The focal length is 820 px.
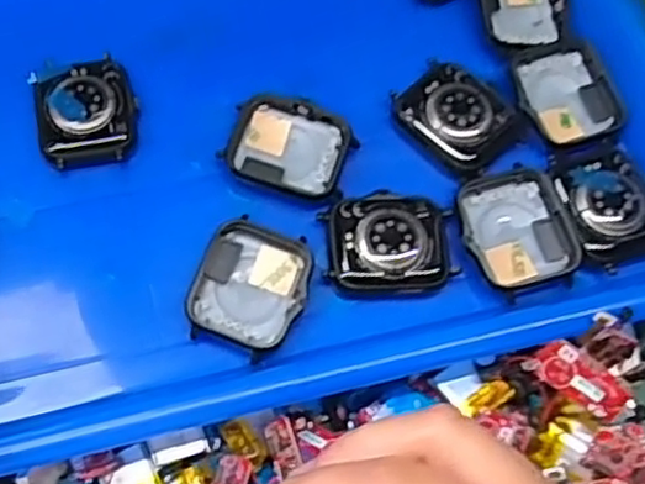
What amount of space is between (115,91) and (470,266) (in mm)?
145

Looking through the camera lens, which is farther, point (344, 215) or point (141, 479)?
point (344, 215)

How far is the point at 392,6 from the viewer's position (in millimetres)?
341

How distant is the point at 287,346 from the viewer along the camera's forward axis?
0.28 meters

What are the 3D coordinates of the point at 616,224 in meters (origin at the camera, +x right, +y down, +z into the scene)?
(0.104, -0.007, 0.307)

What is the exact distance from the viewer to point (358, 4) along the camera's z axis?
341 millimetres

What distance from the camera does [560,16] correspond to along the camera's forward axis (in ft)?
1.14

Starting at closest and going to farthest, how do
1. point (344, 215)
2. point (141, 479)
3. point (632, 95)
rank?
1. point (141, 479)
2. point (344, 215)
3. point (632, 95)

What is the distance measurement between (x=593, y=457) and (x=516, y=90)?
0.14m

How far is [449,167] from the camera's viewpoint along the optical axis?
0.32 meters

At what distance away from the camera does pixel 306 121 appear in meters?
0.31

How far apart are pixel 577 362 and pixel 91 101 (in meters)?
0.19

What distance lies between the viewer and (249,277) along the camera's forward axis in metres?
0.29

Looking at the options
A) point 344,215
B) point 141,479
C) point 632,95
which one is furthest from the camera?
point 632,95

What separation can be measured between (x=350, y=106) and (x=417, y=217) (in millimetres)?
55

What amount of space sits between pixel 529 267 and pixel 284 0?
147 mm

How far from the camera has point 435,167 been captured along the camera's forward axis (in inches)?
12.47

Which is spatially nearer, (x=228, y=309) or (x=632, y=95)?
(x=228, y=309)

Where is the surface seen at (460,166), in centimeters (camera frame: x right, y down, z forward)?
(5.1, -2.9, 31.2)

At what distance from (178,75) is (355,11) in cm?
7.9

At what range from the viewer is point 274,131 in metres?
0.31

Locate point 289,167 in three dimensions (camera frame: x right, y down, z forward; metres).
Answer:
(-0.013, -0.028, 0.307)

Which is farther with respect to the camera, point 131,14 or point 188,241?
point 131,14
